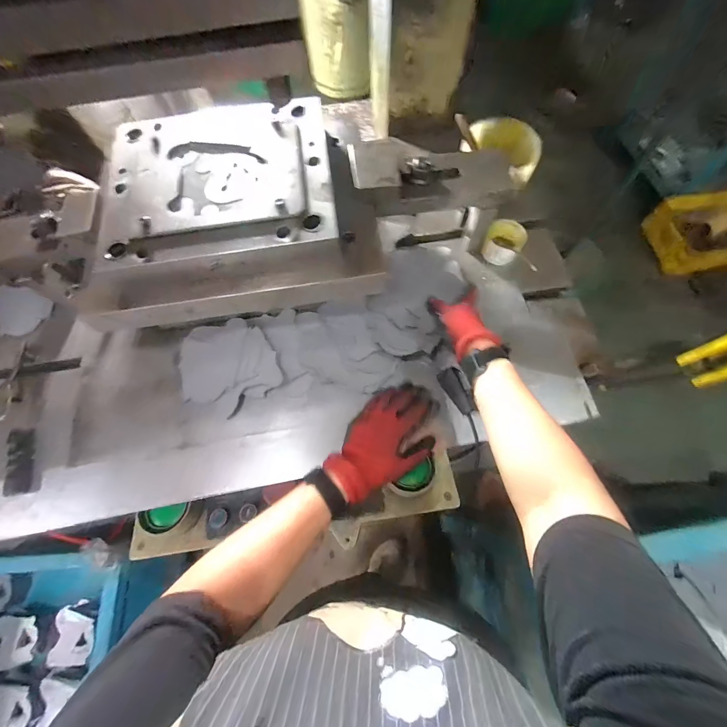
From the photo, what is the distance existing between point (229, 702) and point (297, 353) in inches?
16.84

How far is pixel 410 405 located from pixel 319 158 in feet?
1.260

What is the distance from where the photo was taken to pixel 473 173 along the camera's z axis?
0.566m

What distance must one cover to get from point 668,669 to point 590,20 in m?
2.371

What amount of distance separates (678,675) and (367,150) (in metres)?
0.611

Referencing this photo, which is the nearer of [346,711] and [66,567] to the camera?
[346,711]

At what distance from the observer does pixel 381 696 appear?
0.234 metres

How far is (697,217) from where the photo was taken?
157.0cm

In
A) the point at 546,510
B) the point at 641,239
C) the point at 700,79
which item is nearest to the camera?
the point at 546,510

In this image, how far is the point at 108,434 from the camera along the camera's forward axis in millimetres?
566

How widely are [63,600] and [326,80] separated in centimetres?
213.9

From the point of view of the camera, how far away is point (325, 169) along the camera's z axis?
19.14 inches

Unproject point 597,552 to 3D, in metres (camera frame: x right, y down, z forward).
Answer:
(0.177, 0.143, 0.253)

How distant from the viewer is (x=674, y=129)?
1498mm

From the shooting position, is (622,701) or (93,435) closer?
(622,701)

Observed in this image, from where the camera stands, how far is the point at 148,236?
0.440m

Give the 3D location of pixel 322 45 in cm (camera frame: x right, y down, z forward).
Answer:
(-14.6, -114.6, 120.3)

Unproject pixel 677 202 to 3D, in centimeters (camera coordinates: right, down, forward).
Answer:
(148.5, -76.2, 158.2)

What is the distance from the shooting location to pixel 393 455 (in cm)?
41.7

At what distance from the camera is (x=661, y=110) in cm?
151.0

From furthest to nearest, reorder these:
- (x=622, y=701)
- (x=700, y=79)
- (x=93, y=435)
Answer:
(x=700, y=79) > (x=93, y=435) > (x=622, y=701)

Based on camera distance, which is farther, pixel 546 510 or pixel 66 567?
pixel 66 567

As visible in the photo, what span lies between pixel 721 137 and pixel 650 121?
29.2cm
